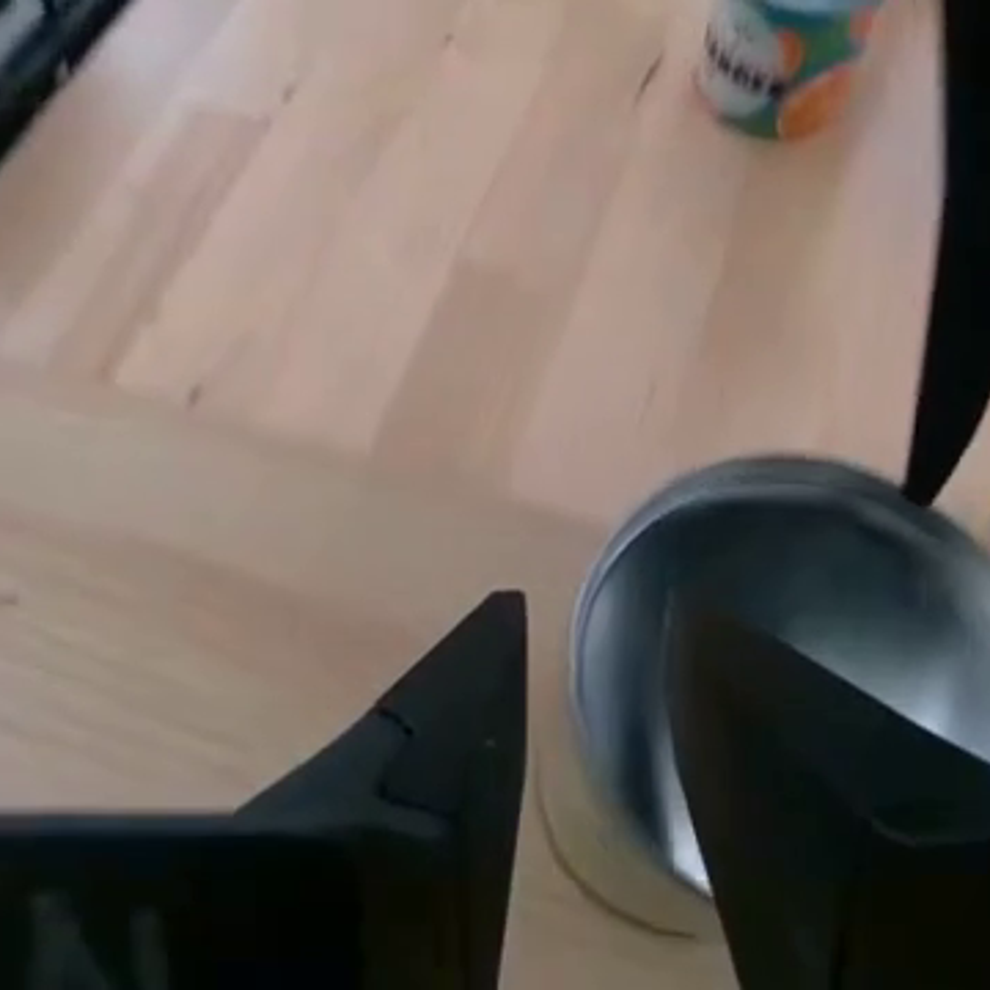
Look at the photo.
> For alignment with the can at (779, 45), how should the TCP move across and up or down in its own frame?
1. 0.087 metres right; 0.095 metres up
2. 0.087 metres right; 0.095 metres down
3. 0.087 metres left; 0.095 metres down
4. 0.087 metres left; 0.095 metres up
1
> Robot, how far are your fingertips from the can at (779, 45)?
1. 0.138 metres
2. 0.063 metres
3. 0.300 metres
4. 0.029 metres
3
